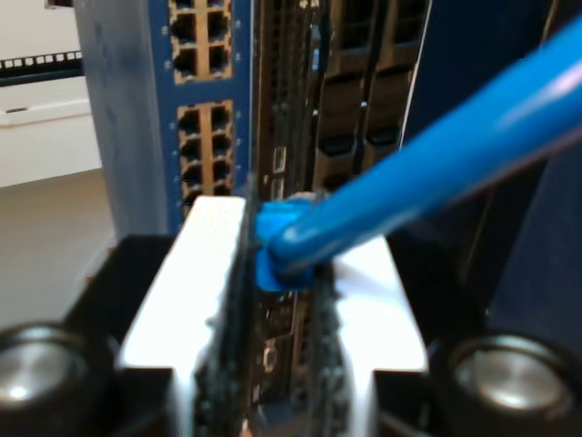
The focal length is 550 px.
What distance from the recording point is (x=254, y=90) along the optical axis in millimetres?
261

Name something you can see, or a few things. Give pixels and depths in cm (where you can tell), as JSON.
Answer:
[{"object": "rack", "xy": [274, 109], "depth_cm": 26.8}, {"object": "cable", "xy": [427, 177]}]

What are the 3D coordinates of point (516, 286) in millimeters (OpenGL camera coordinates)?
(177, -57, -453)

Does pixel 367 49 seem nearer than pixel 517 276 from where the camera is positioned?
Yes

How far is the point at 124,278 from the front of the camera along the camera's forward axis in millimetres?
83

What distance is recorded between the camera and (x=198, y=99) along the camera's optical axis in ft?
0.842

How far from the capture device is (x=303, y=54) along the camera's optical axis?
0.827 ft

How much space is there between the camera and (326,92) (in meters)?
0.268

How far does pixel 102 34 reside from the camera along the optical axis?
1.112 feet

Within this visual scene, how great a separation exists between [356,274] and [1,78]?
118.1 cm

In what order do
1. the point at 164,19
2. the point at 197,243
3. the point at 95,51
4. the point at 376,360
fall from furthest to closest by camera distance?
the point at 95,51
the point at 164,19
the point at 197,243
the point at 376,360

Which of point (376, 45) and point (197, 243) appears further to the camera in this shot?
point (376, 45)

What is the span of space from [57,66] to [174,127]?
0.965m

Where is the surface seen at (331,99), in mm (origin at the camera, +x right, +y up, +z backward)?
(17, 57, -272)

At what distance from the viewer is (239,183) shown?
29.2cm

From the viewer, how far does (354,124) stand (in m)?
0.286

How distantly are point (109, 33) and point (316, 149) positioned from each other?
138 millimetres

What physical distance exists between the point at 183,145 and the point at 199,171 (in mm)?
17
